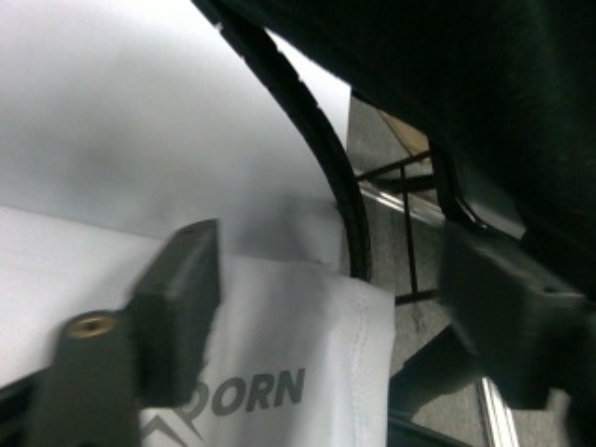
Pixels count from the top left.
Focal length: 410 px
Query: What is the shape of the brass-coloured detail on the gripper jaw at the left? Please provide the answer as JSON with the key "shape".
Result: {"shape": "round"}
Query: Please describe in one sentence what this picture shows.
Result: The picture shows the dark jaws of a gripper above a white fabric item with grey printed lettering, beside a white surface, a curved black cable or tube, and a grey floor.
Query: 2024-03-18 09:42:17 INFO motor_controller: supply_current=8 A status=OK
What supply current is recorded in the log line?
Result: 8 A
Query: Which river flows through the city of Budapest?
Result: The Danube
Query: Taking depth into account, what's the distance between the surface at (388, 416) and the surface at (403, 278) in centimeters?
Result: approx 102.2 cm
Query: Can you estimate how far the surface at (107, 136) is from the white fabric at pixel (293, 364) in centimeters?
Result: approx 9.9 cm
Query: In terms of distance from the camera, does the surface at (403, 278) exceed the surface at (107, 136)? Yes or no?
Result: yes
